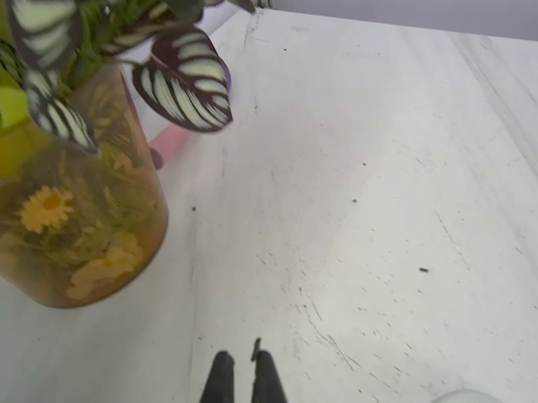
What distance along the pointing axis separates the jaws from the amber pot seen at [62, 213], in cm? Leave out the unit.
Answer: 12.1
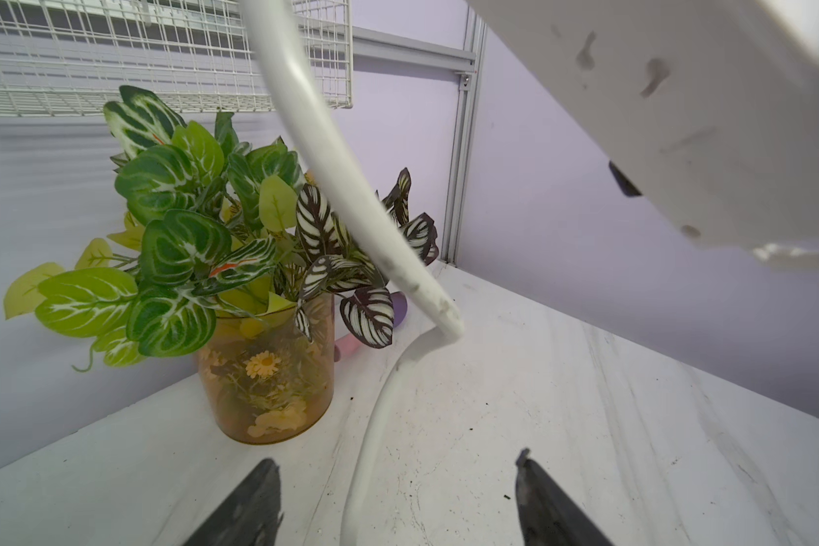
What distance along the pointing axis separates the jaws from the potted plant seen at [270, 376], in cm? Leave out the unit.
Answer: 19.3
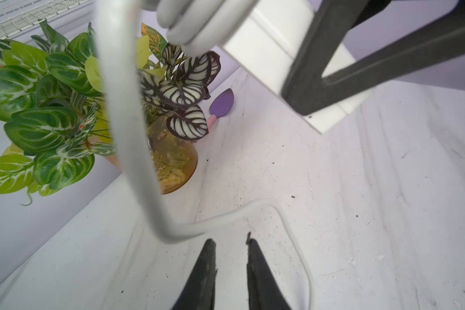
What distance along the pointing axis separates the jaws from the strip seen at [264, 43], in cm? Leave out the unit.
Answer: 1.5
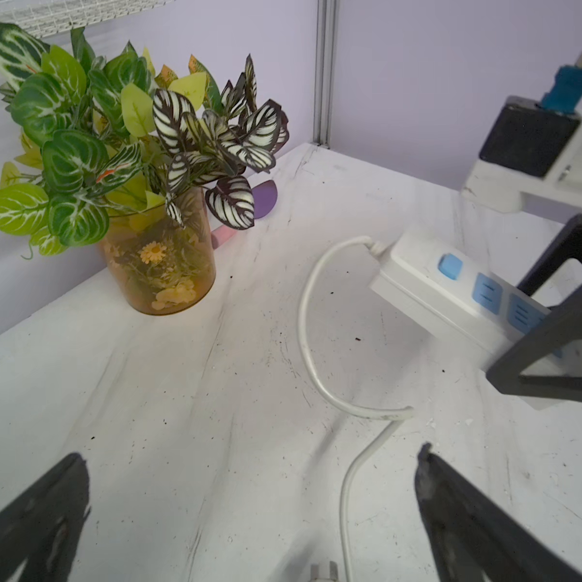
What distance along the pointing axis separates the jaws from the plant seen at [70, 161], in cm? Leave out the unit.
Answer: 19.6
